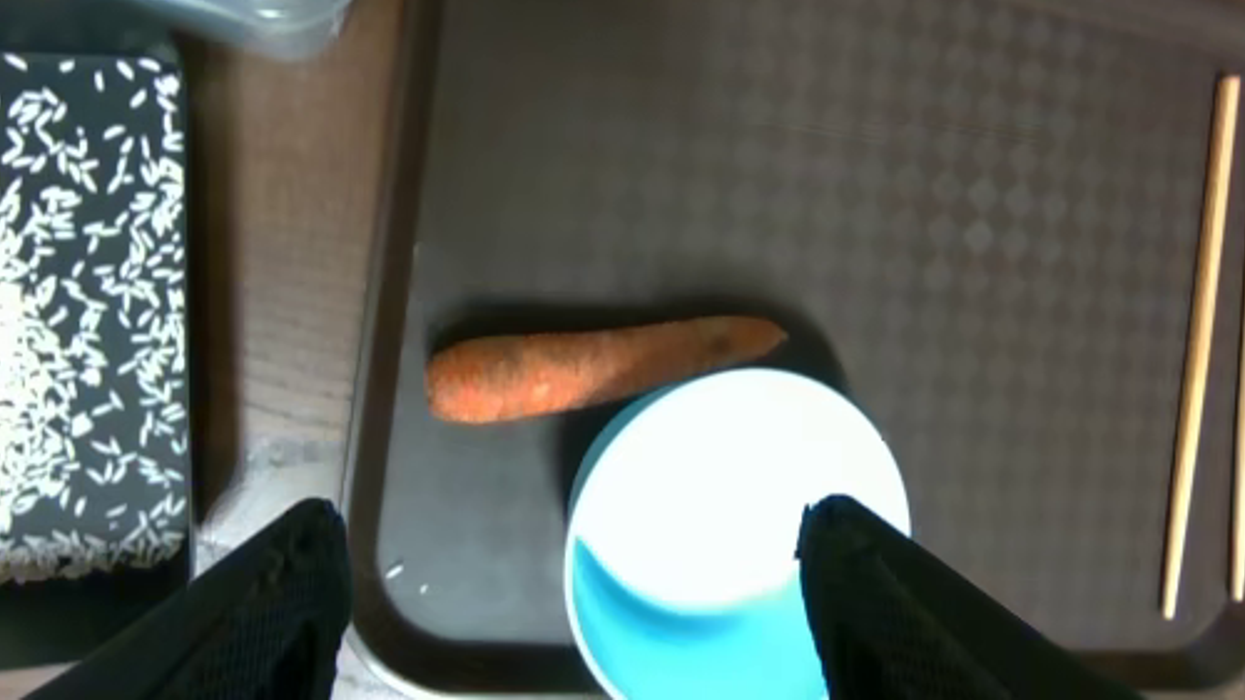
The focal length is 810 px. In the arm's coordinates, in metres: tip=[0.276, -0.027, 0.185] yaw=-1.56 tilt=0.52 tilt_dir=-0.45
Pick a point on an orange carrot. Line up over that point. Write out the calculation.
Orange carrot: at (504, 377)
Where the gripper would land: (433, 358)
Gap right in the image ≈ 0.022 m
Gap up in the image ≈ -0.006 m
Image right, in the arm's axes = (cos(yaw), sin(yaw)) = (cos(-1.56), sin(-1.56)) = (0.011, -1.000)
Image up, in the arm's axes = (-sin(yaw), cos(yaw)) = (1.000, 0.011)
Move = gap right * image right + gap up * image up = 0.022 * (0.011, -1.000) + (-0.006) * (1.000, 0.011) = (-0.006, -0.022) m
Target = tip + move = (0.276, -0.027) + (-0.006, -0.022) = (0.270, -0.049) m
Length of the move = sqrt((-0.006)^2 + (-0.022)^2) = 0.023 m
Lined up already (within 0.02 m)? 0.023 >= 0.02, so no
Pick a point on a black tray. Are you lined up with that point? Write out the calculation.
Black tray: at (775, 100)
Where the gripper would land: (433, 358)
Gap right in the image ≈ 0.131 m
Gap up in the image ≈ 0.094 m
Image right, in the arm's axes = (cos(yaw), sin(yaw)) = (cos(-1.56), sin(-1.56)) = (0.011, -1.000)
Image up, in the arm's axes = (-sin(yaw), cos(yaw)) = (1.000, 0.011)
Move = gap right * image right + gap up * image up = 0.131 * (0.011, -1.000) + 0.094 * (1.000, 0.011) = (0.095, -0.130) m
Target = tip + move = (0.276, -0.027) + (0.095, -0.130) = (0.371, -0.157) m
Length of the move = sqrt(0.095^2 + (-0.130)^2) = 0.161 m
Lined up (within 0.02 m)? 0.161 >= 0.02, so no
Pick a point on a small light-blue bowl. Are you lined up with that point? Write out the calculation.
Small light-blue bowl: at (730, 449)
Where the gripper would land: (433, 358)
Gap right in the image ≈ 0.114 m
Gap up in the image ≈ -0.039 m
Image right, in the arm's axes = (cos(yaw), sin(yaw)) = (cos(-1.56), sin(-1.56)) = (0.011, -1.000)
Image up, in the arm's axes = (-sin(yaw), cos(yaw)) = (1.000, 0.011)
Move = gap right * image right + gap up * image up = 0.114 * (0.011, -1.000) + (-0.039) * (1.000, 0.011) = (-0.038, -0.114) m
Target = tip + move = (0.276, -0.027) + (-0.038, -0.114) = (0.238, -0.141) m
Length of the move = sqrt((-0.038)^2 + (-0.114)^2) = 0.120 m
Lined up (within 0.02 m)? 0.120 >= 0.02, so no
